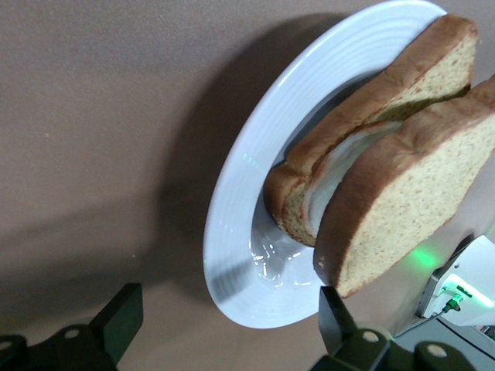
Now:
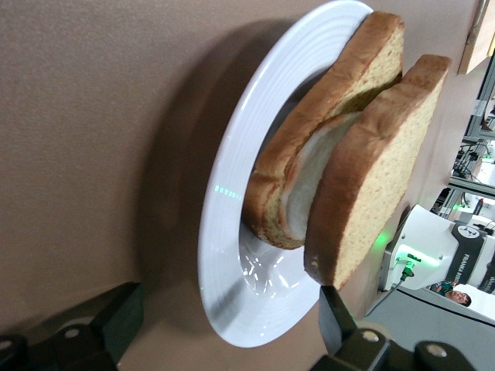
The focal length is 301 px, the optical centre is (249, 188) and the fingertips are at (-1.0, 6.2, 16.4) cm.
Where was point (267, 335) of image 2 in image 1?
[270, 321]
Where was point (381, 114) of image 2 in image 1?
[421, 128]
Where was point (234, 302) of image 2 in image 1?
[237, 281]
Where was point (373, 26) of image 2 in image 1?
[441, 31]
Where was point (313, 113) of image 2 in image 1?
[353, 115]
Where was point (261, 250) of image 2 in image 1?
[279, 240]
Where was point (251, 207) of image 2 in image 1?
[274, 196]
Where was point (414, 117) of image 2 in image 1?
[466, 136]
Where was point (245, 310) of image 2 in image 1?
[248, 291]
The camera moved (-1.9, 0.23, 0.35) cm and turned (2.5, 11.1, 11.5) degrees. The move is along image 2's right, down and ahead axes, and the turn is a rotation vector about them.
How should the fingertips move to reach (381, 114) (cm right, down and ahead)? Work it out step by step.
In image 1: (421, 128)
Lens distortion: small
Corrected for the turn = (421, 128) rotated by (-2.5, -11.1, -11.5) degrees = (337, 121)
Shift in x = 337 − 381 = -44 px
Pixels from centre = 337 − 249 = 88 px
Depth = (focal length × move right − pixels from centre × move ahead) ÷ shift = (301 × (-1.9) − 88 × 0.35) ÷ (-44) = (-571.9 − 30.8) ÷ (-44) = -602.7 ÷ (-44) = 13.7 cm
Right of the camera = (x − centre x) × depth ÷ focal length = (381 − 249) × 13.7 ÷ 301 = 6.0 cm
Down from the camera = (y − centre y) × depth ÷ focal length = (114 − 188) × 13.7 ÷ 301 = -3.4 cm
From the fingertips = (right, down, depth) − fingertips = (6.0, -3.4, 13.7) − (-1.0, 6.2, 16.4) = (7.0, -9.6, -2.7) cm
Between the fingers? no
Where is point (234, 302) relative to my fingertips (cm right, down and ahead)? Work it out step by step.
In image 1: (237, 281)
Lens distortion: small
Corrected for the turn = (237, 281) rotated by (-2.5, -11.1, -11.5) degrees = (198, 304)
Shift in x = 198 − 234 = -36 px
Pixels from centre = 198 − 249 = -51 px
Depth = (focal length × move right − pixels from centre × move ahead) ÷ shift = (301 × (-1.9) − (-51) × 0.35) ÷ (-36) = (-571.9 − (-17.85)) ÷ (-36) = -554.05 ÷ (-36) = 15.4 cm
Right of the camera = (x − centre x) × depth ÷ focal length = (234 − 249) × 15.4 ÷ 301 = -0.8 cm
Down from the camera = (y − centre y) × depth ÷ focal length = (302 − 188) × 15.4 ÷ 301 = 5.8 cm
From the fingertips = (right, down, depth) − fingertips = (-0.8, 5.8, 15.4) − (-1.0, 6.2, 16.4) = (0.2, -0.4, -1.0) cm
Between the fingers? yes
